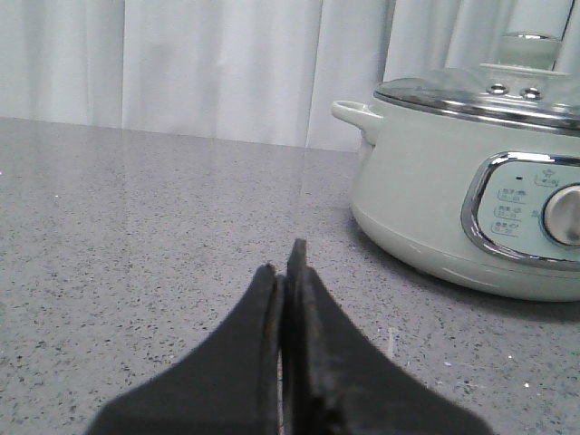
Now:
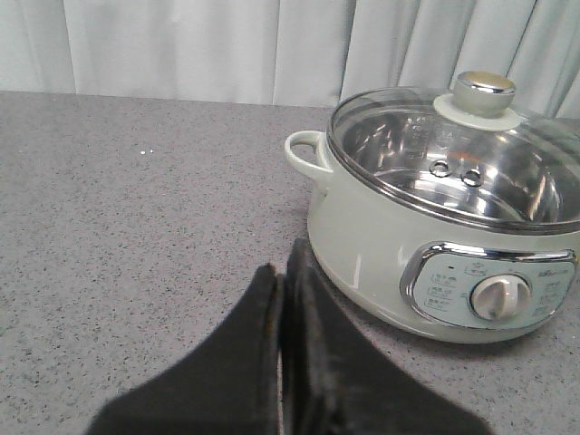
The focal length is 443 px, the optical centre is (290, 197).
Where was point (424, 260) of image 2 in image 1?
[488, 174]
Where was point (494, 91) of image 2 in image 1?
[541, 37]
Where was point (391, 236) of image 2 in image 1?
[450, 158]
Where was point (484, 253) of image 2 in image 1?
[553, 159]
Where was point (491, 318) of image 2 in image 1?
[570, 242]
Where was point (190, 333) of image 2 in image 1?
[230, 276]
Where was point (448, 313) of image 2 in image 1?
[518, 239]
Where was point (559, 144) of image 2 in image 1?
out of view
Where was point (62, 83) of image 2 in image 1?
[110, 119]
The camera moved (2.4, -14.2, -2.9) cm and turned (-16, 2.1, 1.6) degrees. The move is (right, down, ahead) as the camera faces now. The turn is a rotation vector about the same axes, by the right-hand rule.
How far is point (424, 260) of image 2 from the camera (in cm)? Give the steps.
In image 1: (488, 174)
Lens distortion: small
With the camera's turn undone = (488, 174) rotated by (16, -2.1, -1.6) degrees = (477, 40)
Parallax in y = 40 - 260 = -220 px
Pixels from centre = 40 - 197 = -157 px
Depth = (focal length × move down - pixels from centre × move ahead) / parallax = (443 × (-14.2) - (-157) × (-2.9)) / (-220) = (-6290.6 - 455.3) / (-220) = -6745.9 / (-220) = 30.7 cm
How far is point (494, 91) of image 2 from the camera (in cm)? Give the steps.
In image 1: (541, 37)
Lens distortion: small
With the camera's turn undone = (541, 37) rotated by (16, -2.1, -1.6) degrees = (551, -126)
Parallax in y = -126 - 91 = -217 px
Pixels from centre = -126 - 197 = -323 px
Depth = (focal length × move down - pixels from centre × move ahead) / parallax = (443 × (-14.2) - (-323) × (-2.9)) / (-217) = (-6290.6 - 936.7) / (-217) = -7227.3 / (-217) = 33.3 cm
